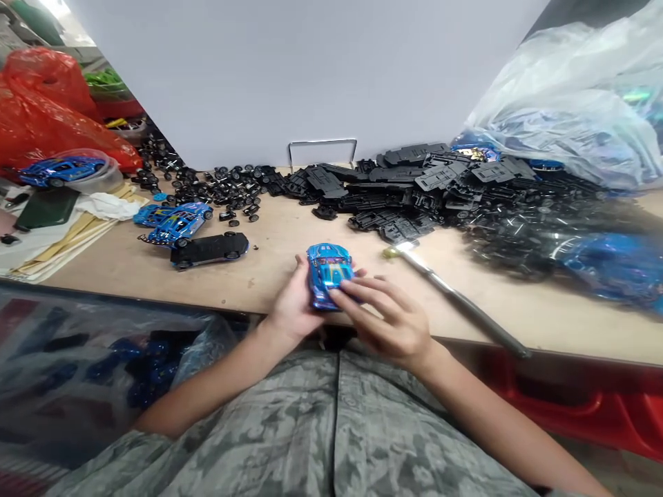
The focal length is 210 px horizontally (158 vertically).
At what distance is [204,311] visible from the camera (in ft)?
1.888

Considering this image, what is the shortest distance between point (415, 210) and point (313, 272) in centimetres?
27.8

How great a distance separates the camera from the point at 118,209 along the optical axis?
1.206ft

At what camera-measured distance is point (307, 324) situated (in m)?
0.263

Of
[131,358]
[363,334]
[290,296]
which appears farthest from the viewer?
[131,358]

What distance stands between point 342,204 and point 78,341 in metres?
1.468

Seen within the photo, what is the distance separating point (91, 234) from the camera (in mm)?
359

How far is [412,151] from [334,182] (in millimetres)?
194

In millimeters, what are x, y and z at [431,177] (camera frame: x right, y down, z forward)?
(189, -181, 438)

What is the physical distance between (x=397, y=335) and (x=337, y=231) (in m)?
0.263

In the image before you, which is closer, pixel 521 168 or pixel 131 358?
pixel 521 168

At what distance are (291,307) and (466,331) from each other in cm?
26.4

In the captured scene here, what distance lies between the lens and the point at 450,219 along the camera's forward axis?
442 mm

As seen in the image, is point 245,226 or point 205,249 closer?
point 205,249

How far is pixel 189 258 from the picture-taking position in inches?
12.87

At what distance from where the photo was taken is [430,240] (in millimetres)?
423

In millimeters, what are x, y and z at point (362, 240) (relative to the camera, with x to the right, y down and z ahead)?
(56, -21, 412)

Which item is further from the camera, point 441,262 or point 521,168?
point 521,168

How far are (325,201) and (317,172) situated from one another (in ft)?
0.330

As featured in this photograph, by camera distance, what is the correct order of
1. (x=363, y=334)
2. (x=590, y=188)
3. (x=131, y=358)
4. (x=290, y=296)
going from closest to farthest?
(x=363, y=334) → (x=290, y=296) → (x=590, y=188) → (x=131, y=358)

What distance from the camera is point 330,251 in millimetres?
306

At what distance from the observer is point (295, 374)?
0.898 ft

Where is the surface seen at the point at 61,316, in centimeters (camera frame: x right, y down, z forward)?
(-125.7, 42.4, 85.8)
